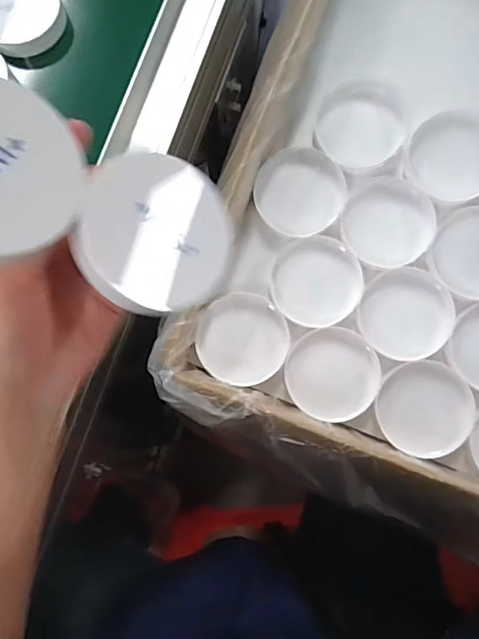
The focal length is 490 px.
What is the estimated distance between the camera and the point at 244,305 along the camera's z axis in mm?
431

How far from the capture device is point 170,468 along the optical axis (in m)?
1.03

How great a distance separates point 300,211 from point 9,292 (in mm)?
268

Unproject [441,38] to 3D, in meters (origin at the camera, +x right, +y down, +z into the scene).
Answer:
(0.196, -0.272, 0.478)

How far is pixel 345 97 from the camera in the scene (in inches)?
16.65

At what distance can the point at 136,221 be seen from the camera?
0.23 meters

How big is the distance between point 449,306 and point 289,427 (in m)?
0.17

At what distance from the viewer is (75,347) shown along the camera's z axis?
0.27m

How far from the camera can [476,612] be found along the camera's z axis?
1.646 feet

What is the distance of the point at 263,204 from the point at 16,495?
290mm

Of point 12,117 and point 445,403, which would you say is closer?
point 12,117

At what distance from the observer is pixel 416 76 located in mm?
492

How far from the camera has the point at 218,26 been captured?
0.47 m

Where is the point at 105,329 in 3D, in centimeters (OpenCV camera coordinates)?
(-7.4, 0.5, 27.2)

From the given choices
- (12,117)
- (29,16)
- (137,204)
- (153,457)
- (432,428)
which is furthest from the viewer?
(153,457)

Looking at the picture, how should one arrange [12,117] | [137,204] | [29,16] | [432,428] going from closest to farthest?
[12,117], [137,204], [432,428], [29,16]

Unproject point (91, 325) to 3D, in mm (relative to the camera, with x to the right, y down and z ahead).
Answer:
(-81, 4, 268)

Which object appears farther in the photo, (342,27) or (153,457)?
(153,457)

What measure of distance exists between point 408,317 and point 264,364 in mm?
129

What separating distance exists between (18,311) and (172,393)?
0.562 feet

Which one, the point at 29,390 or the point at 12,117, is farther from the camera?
the point at 29,390

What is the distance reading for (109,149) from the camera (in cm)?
40.3

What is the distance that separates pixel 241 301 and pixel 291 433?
4.82 inches
